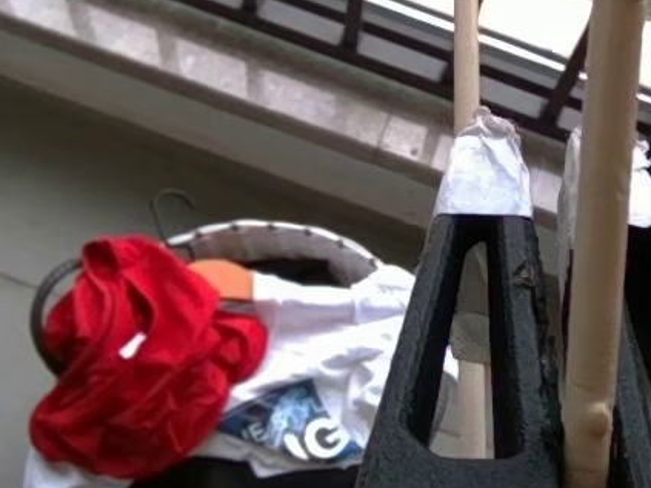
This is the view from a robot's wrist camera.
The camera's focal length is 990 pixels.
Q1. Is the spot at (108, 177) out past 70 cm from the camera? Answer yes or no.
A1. yes

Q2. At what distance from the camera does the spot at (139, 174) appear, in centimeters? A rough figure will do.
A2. 148 cm

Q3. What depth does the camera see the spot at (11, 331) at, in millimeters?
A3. 1403 mm

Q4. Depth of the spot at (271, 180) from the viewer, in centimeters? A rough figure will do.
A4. 143 cm

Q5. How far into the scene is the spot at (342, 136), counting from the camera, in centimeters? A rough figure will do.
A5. 121 cm

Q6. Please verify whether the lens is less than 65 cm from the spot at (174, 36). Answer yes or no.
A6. no

